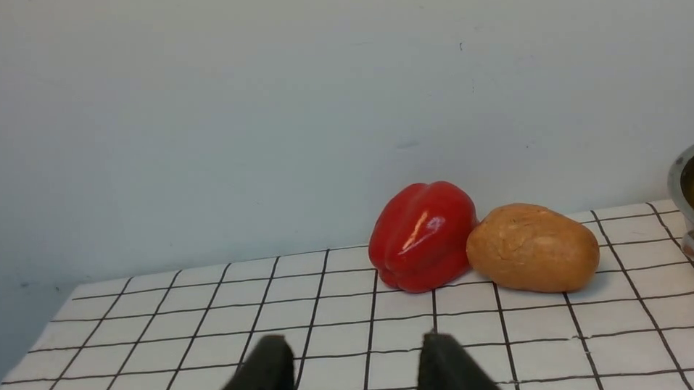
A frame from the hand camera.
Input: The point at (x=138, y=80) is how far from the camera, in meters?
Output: ~0.549 m
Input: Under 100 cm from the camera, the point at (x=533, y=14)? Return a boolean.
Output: True
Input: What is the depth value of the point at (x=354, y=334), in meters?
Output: ~0.473 m
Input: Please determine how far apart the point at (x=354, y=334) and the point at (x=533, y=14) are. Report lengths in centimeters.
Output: ~28.9 cm
